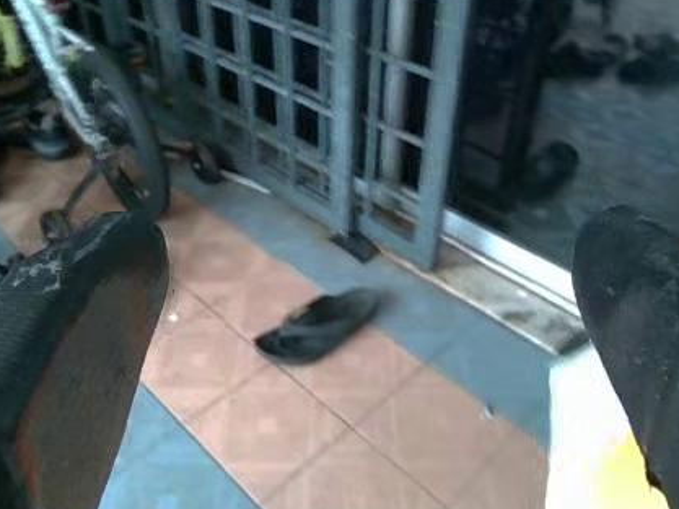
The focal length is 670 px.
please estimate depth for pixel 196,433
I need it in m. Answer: It's 1.097 m away.
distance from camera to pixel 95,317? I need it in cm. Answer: Pixel 95,317 sits about 7.4 cm away.
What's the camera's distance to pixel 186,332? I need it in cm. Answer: I'd estimate 126.7 cm.
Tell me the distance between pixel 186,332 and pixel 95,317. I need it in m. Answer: I'd say 1.231 m.
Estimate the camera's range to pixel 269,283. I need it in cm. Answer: Pixel 269,283 sits about 137.0 cm away.
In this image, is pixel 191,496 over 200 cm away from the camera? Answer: nope
